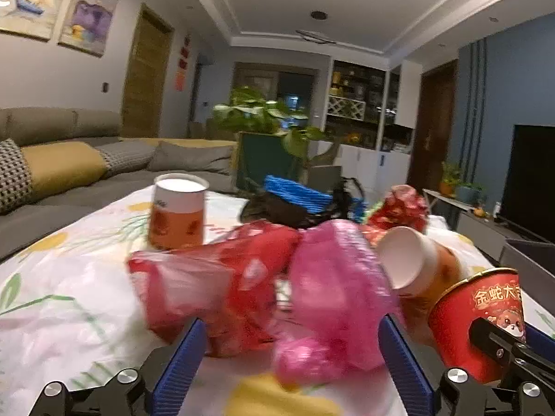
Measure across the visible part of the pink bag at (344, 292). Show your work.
Actual size ≈ 10.7 cm
Endpoints: (329, 381), (357, 225)
Apparent size = sqrt((357 - 329)^2 + (381 - 225)^2) = 158 px
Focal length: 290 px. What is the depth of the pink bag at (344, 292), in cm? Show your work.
Distance from the camera = focal length * actual size / apparent size = 290 * 10.7 / 158 = 19.6 cm
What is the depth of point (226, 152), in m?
2.064
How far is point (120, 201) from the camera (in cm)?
42.9
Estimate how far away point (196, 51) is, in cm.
347.6
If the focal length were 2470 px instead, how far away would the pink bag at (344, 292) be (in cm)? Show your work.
Distance from the camera = focal length * actual size / apparent size = 2470 * 10.7 / 158 = 167.3 cm
